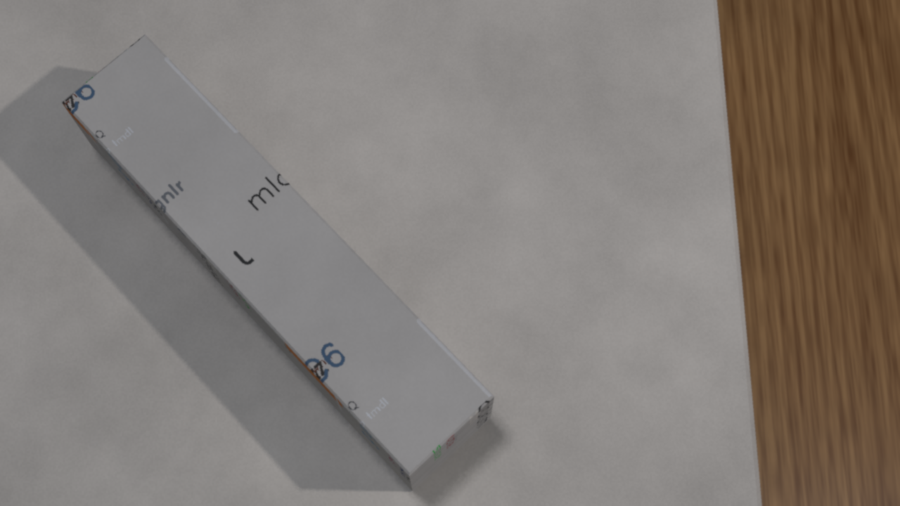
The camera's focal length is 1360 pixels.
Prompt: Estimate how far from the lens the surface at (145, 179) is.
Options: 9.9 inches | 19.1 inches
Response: 19.1 inches

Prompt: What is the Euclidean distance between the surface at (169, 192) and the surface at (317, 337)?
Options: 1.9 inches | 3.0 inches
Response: 3.0 inches

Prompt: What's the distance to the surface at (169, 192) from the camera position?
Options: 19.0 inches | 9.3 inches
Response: 19.0 inches

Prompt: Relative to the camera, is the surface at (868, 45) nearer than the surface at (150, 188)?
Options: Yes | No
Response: No

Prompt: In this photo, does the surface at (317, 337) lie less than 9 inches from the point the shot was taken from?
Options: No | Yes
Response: No

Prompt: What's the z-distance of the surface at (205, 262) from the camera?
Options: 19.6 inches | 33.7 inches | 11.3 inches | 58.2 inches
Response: 19.6 inches

